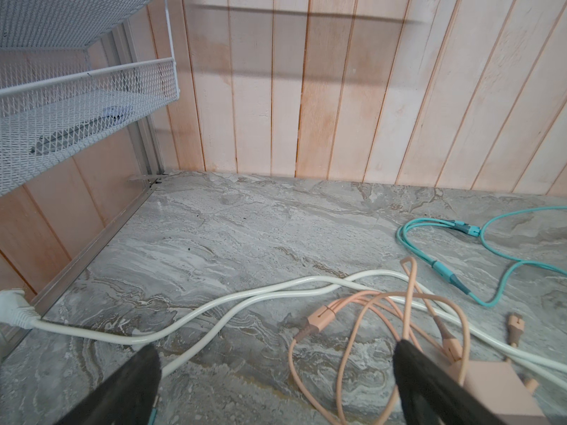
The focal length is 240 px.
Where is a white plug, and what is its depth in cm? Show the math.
Location: (14, 312)
Edges: (13, 325), (19, 289)
Apparent size = √((19 − 13)² + (325 − 289)²) = 36 px
Real size ≈ 3.6 cm
Distance from the camera = focal length × real size / apparent size = 240 × 3.6 / 36 = 24.0 cm
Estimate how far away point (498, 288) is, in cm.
26.6
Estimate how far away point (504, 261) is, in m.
0.299
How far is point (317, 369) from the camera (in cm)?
19.7
